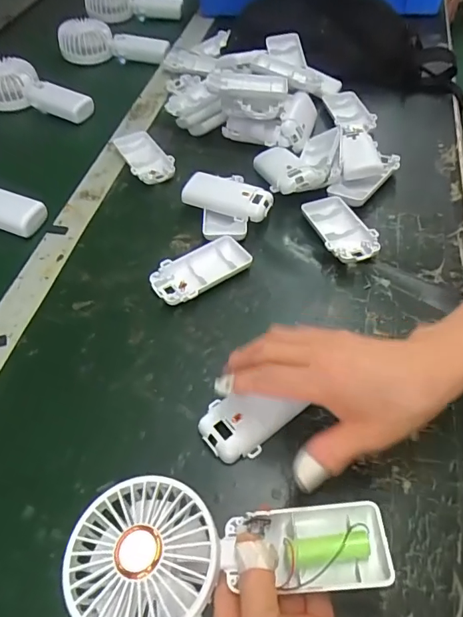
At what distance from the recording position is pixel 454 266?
43.1cm

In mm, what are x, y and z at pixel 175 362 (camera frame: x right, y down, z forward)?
(-47, 45, 380)

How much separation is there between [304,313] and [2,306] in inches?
11.15

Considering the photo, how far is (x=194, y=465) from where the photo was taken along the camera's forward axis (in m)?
0.328

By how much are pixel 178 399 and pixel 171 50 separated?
0.628m

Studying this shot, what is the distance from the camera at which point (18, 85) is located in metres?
0.676

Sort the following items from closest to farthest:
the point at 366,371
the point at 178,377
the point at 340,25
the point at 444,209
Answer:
the point at 366,371, the point at 178,377, the point at 444,209, the point at 340,25

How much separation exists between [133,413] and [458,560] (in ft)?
0.798

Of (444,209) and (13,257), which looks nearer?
(444,209)

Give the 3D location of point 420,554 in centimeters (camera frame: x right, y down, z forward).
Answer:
(12.0, 15.7, 28.8)

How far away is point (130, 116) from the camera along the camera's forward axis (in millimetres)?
634

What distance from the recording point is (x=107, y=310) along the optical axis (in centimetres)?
42.0

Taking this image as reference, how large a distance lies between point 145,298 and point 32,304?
108mm

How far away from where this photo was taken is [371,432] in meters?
0.269

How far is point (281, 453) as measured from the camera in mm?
331

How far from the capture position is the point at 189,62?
0.726 meters

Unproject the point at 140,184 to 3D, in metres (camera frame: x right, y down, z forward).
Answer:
(-0.106, -0.145, 0.528)

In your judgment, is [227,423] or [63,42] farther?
[63,42]

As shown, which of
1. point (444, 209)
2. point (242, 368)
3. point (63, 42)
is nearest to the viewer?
point (242, 368)

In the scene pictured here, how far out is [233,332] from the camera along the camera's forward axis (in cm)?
39.7

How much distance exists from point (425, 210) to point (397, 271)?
10.3 cm

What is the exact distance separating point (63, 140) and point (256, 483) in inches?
23.96

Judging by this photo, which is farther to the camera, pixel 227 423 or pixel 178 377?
pixel 178 377
